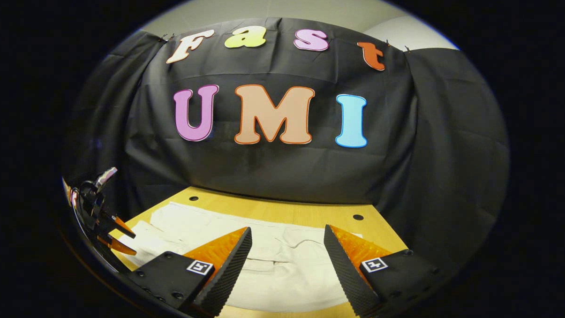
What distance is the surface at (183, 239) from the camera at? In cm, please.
36 centimeters
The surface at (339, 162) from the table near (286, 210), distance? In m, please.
0.37 meters
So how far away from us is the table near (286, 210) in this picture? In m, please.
0.67 meters
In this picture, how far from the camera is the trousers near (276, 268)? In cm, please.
33 centimeters
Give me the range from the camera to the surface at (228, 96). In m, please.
0.63 meters
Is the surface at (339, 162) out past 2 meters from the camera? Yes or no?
No
